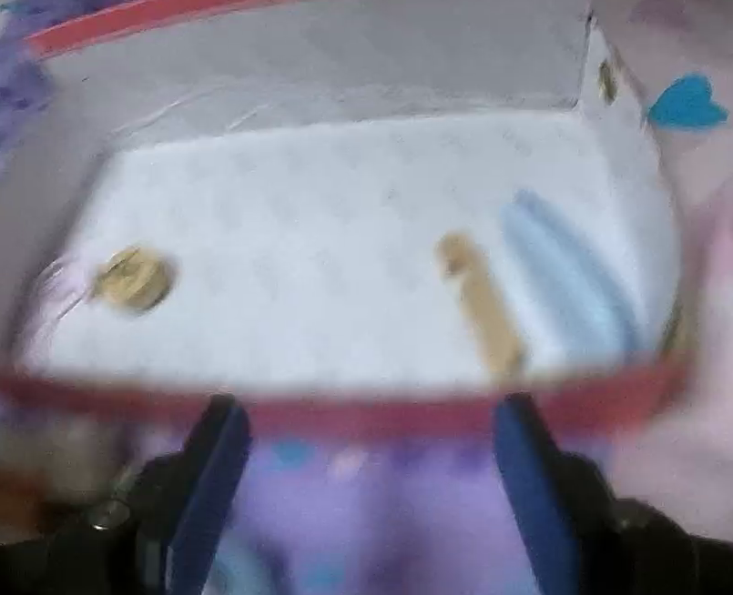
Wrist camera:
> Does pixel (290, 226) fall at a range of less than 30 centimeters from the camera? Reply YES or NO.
YES
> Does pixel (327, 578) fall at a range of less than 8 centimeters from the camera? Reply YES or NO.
NO
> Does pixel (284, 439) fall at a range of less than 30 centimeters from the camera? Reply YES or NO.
YES
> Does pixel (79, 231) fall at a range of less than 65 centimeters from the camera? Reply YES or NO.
YES
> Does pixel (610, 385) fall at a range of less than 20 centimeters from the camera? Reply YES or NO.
YES
